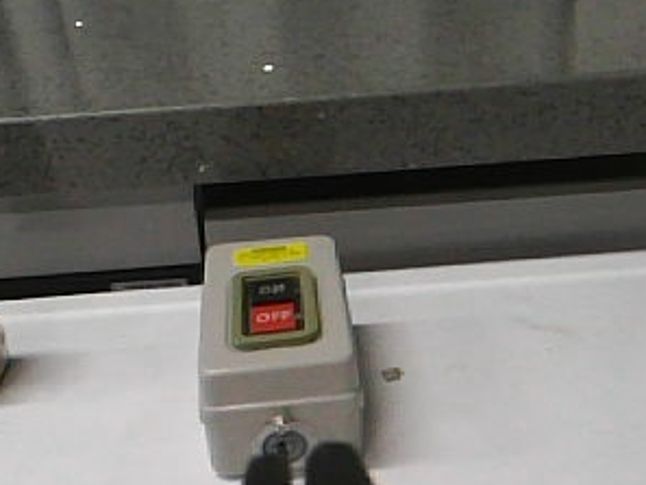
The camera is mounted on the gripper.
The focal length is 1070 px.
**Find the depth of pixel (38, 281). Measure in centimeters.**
53.7 centimetres

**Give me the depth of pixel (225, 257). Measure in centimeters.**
44.7 centimetres

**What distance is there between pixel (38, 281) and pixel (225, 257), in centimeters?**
13.8 centimetres

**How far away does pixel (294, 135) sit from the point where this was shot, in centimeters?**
49.0 centimetres

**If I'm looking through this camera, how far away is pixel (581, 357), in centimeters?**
45.6 centimetres

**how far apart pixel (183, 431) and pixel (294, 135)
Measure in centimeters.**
14.6 centimetres

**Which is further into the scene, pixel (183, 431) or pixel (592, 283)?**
pixel (592, 283)

